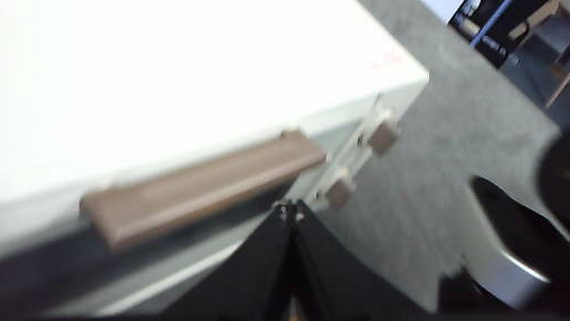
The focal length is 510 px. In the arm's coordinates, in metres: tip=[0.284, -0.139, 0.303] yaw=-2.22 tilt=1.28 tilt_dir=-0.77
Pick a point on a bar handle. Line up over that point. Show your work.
Bar handle: at (206, 187)
Going straight down, the gripper lands: below the picture
Offset right in the picture ≈ -0.010 m
Offset up in the picture ≈ 0.096 m
Picture right, in the arm's axes = (cos(yaw), sin(yaw)) = (cos(-2.22), sin(-2.22)) = (-0.605, -0.797)
Picture up, in the arm's axes = (-sin(yaw), cos(yaw)) = (0.797, -0.605)
Move = offset right × picture right + offset up × picture up = -0.010 × (-0.605, -0.797) + 0.096 × (0.797, -0.605) = (0.083, -0.050) m
Target = tip + move = (0.284, -0.139) + (0.083, -0.050) = (0.367, -0.189) m
Distance to move = √(0.083² + (-0.050)²) = 0.097 m
Lined up to begin with (within 0.02 m)? 0.097 ≥ 0.02, so no
